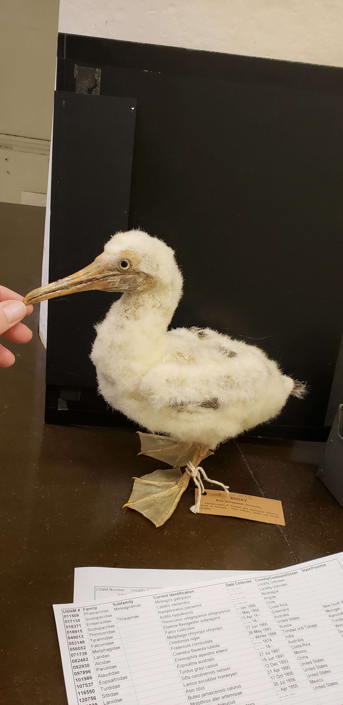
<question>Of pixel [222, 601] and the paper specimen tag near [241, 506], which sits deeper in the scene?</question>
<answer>The paper specimen tag near [241, 506]</answer>
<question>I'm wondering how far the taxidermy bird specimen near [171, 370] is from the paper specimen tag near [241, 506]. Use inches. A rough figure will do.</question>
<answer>6 inches</answer>
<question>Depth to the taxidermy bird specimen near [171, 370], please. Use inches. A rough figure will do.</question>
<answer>22 inches</answer>
